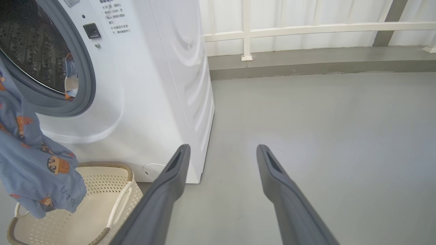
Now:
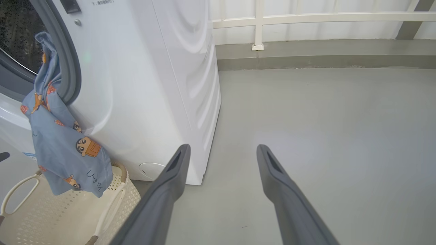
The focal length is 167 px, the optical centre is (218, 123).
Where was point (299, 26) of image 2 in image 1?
[284, 37]
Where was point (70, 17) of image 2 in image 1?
[91, 41]
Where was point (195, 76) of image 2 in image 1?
[191, 86]
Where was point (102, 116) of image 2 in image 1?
[112, 122]
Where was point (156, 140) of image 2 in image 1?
[159, 141]
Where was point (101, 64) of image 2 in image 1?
[114, 78]
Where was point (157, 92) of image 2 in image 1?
[161, 99]
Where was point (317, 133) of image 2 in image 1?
[302, 133]
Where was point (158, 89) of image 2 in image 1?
[162, 97]
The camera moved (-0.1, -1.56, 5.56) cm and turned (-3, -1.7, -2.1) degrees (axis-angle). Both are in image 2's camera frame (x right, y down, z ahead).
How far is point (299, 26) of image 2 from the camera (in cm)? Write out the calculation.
In image 1: (284, 37)
Lens distortion: small
With the camera's turn undone = (284, 37) rotated by (3, 1.7, 2.1) degrees = (295, 27)
Shift in x = 295 − 299 = -4 px, too small to triangulate
Depth ≈ 96.0 cm
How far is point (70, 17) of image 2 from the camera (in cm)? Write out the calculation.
In image 1: (91, 41)
Lens distortion: too large to triangulate
Depth ≈ 20.3 cm
